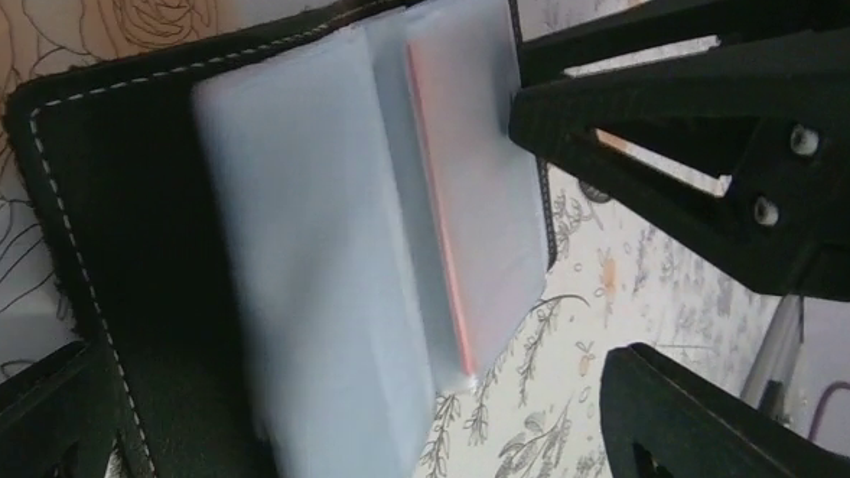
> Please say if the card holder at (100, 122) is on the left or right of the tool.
left
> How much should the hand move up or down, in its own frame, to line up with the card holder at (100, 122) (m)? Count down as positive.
-0.037
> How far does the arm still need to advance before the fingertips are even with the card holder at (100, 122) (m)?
0.012
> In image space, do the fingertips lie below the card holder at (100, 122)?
yes
